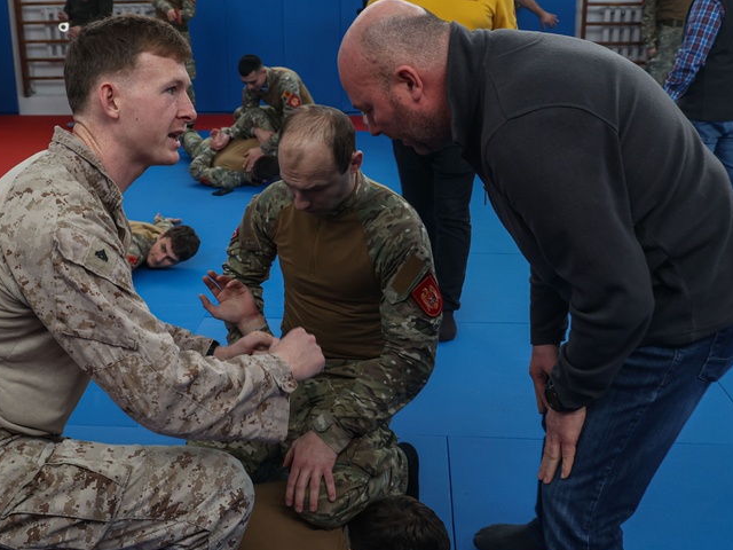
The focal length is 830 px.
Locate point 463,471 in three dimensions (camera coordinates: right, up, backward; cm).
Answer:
(34, -69, -297)

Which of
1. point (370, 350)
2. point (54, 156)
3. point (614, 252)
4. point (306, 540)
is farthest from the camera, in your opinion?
point (370, 350)

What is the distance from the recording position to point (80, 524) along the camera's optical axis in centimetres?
176

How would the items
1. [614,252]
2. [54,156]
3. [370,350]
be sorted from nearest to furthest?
[614,252], [54,156], [370,350]

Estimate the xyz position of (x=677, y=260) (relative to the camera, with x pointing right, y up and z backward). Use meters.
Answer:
(0.61, 0.03, -1.67)

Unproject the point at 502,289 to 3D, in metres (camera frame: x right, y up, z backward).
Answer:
(0.76, -0.08, -4.74)

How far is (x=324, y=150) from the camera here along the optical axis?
7.98 ft

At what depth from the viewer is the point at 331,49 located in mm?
10236

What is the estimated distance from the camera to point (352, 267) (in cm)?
266

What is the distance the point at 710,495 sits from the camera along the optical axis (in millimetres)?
2829

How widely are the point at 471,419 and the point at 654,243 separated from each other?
70.6 inches

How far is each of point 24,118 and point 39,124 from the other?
48 cm

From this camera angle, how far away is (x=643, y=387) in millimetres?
1757

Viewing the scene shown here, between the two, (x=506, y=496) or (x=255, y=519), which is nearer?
(x=255, y=519)

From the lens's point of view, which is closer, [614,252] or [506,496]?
[614,252]

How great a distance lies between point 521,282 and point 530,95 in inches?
135

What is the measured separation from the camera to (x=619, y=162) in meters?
1.52

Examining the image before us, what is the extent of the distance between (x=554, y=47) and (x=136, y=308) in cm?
98

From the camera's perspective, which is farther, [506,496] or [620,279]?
[506,496]

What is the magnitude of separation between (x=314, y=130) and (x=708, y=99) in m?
3.14

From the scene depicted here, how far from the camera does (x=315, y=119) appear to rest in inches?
96.7

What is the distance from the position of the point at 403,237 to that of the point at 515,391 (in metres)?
1.24

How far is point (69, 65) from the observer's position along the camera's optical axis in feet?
6.02
